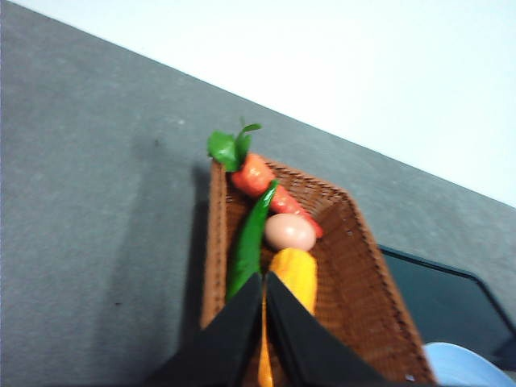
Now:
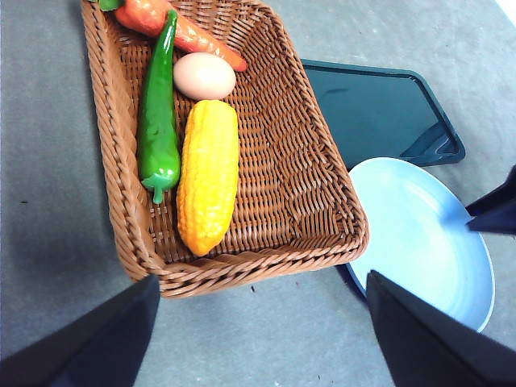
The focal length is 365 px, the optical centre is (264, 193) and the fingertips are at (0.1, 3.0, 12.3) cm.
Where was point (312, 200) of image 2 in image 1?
[382, 367]
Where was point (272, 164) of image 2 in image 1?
[342, 325]
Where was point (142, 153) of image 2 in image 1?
[230, 280]
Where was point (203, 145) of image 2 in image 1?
[286, 282]
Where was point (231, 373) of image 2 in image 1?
out of view
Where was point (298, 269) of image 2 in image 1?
out of view
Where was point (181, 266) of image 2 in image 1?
out of view
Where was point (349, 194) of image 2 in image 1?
[425, 365]
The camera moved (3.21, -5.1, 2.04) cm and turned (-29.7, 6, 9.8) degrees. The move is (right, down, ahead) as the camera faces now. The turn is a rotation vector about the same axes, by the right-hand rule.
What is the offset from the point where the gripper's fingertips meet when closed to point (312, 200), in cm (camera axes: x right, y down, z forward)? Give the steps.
Same point in image 1: (382, 367)
Lens distortion: small
With the camera's turn undone = (382, 367) rotated by (29.7, -6, -9.8) degrees = (342, 148)
Shift in y = 148 - 200 = -52 px
Pixels from centre = 148 - 193 = -45 px
Depth = (focal length × move down - pixels from centre × move ahead) / shift = (365 × (-5.1) - (-45) × 2.04) / (-52) = (-1861.5 - (-91.8)) / (-52) = -1769.7 / (-52) = 34.0 cm
Right of the camera = (x - centre x) × depth / focal length = (312 - 264) × 34.0 / 365 = 4.5 cm
Down from the camera = (y - centre y) × depth / focal length = (200 - 193) × 34.0 / 365 = 0.7 cm
Offset = (right, down, depth) - fingertips = (4.5, 0.7, 34.0) - (0.1, 3.0, 12.3) = (4.4, -2.3, 21.7) cm
Would the fingertips close on that exact spot? no
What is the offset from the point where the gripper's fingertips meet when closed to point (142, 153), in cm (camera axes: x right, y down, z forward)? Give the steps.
Same point in image 1: (230, 280)
Lens distortion: small
With the camera's turn undone = (230, 280) rotated by (29.7, -6, -9.8) degrees = (189, 95)
Shift in y = 95 - 153 = -58 px
Pixels from centre = 95 - 193 = -98 px
Depth = (focal length × move down - pixels from centre × move ahead) / shift = (365 × (-5.1) - (-98) × 2.04) / (-58) = (-1861.5 - (-199.92)) / (-58) = -1661.58 / (-58) = 28.6 cm
Right of the camera = (x - centre x) × depth / focal length = (142 - 264) × 28.6 / 365 = -9.6 cm
Down from the camera = (y - centre y) × depth / focal length = (153 - 193) × 28.6 / 365 = -3.1 cm
Offset = (right, down, depth) - fingertips = (-9.6, -3.1, 28.6) - (0.1, 3.0, 12.3) = (-9.7, -6.1, 16.3) cm
Would the fingertips close on that exact spot? no
